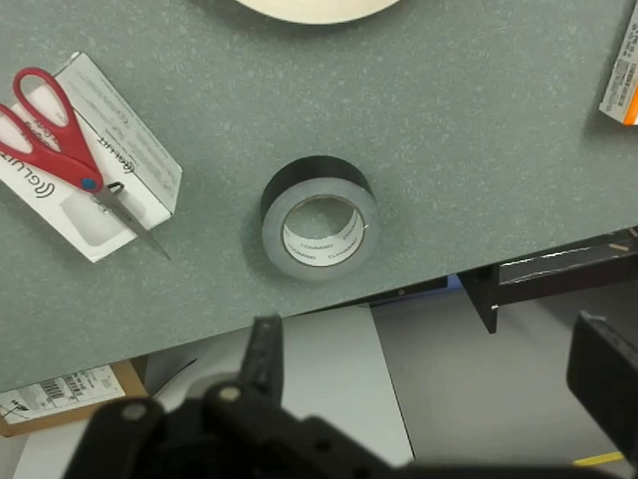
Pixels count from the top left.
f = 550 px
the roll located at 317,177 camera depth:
49 cm.
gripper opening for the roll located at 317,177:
11 cm.
